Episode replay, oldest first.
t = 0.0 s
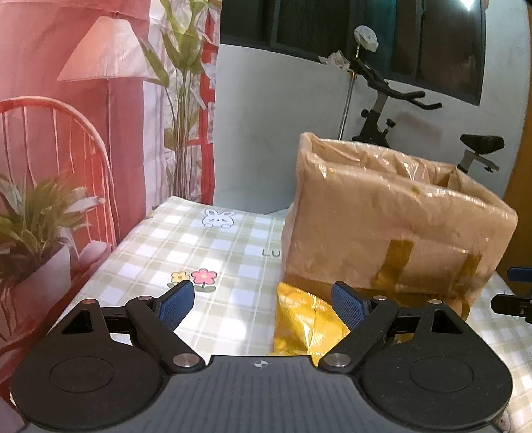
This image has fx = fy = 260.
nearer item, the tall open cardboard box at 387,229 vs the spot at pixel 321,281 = tall open cardboard box at 387,229
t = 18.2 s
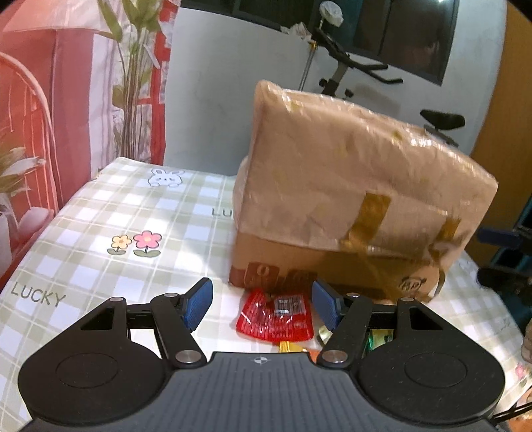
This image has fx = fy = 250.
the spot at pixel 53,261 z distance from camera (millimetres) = 245
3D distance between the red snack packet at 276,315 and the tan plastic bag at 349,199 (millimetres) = 148
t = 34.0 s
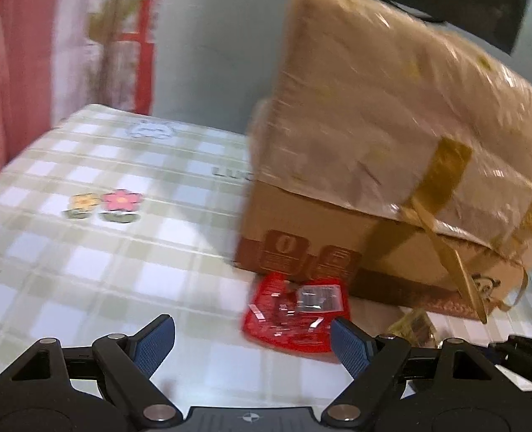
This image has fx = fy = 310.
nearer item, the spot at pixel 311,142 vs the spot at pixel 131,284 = spot at pixel 311,142
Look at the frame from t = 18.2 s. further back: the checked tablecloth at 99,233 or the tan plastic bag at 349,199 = checked tablecloth
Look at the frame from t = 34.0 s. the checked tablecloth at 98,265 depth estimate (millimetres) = 223
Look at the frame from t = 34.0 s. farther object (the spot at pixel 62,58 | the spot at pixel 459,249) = spot at pixel 62,58
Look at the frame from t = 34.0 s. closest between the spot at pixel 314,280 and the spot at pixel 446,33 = spot at pixel 446,33
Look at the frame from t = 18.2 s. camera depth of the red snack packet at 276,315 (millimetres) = 263
